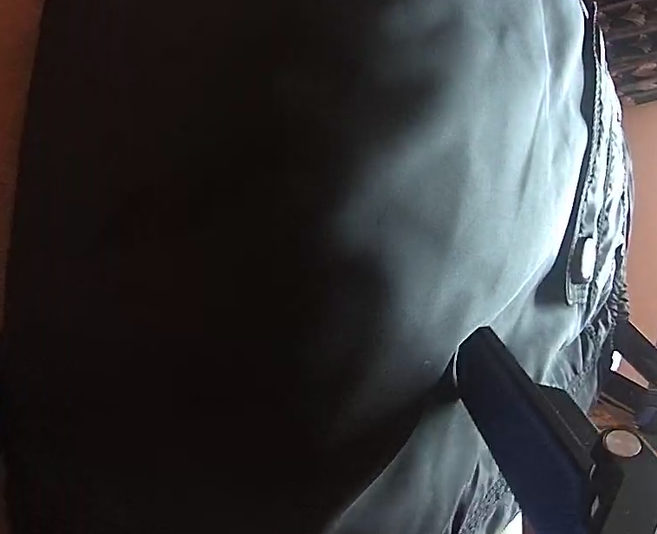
closest to lens, the spot at pixel column 87, row 450 or the spot at pixel column 436, row 459: the spot at pixel column 87, row 450
sensor-to-spot at pixel column 289, row 152 distance: 88 mm
the spot at pixel column 139, row 359 distance from viewpoint: 84 mm
dist the spot at pixel column 436, row 459 to the spot at pixel column 255, row 215: 70 mm
the spot at pixel column 255, row 215 observed depth: 87 mm
camera-to-spot at pixel column 525, row 394 distance: 95 mm
the spot at pixel column 619, row 444 z-depth: 75 mm
